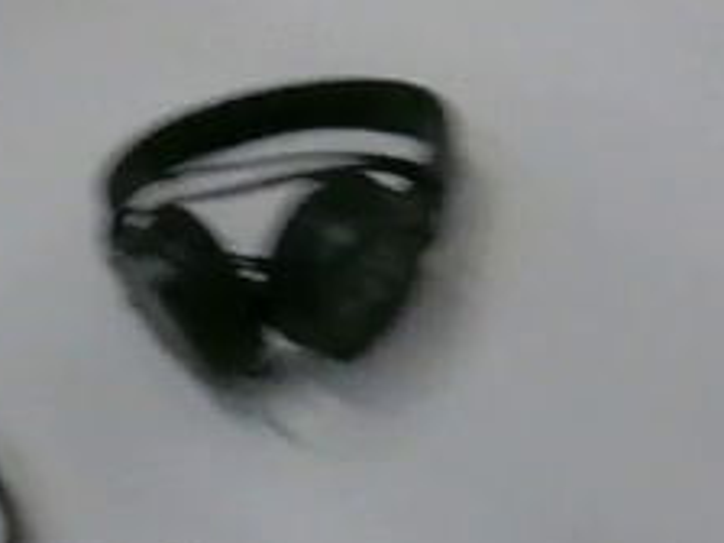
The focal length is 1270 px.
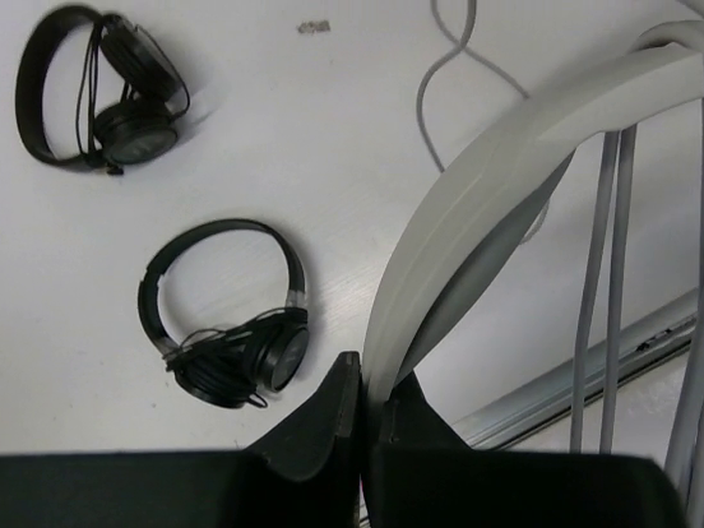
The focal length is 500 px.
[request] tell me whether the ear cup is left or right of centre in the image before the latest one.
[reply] left
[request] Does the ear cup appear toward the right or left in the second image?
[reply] left
